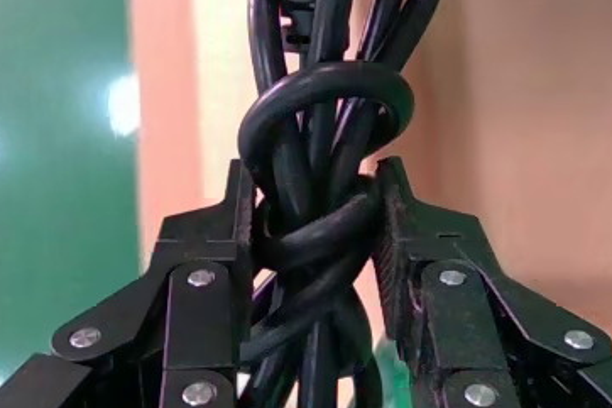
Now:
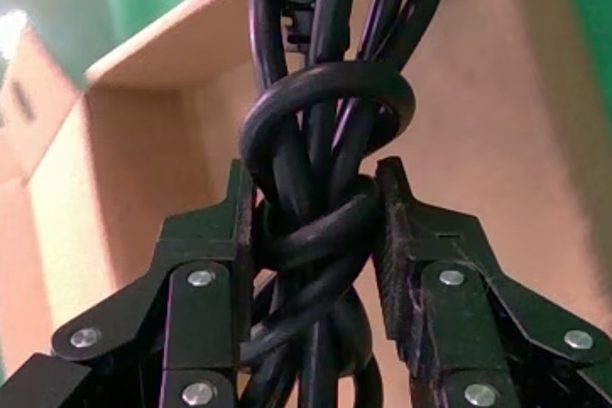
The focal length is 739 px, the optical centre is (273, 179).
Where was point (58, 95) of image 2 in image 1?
out of view
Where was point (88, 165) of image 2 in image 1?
out of view
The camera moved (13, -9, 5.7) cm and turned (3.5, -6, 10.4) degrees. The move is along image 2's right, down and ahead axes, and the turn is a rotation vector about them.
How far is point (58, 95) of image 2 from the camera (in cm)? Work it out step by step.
Match in image 1: out of view, so can't triangulate
Depth ≈ 33.3 cm
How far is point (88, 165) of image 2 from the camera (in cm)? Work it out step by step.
Match in image 1: out of view, so can't triangulate
Depth ≈ 30.3 cm
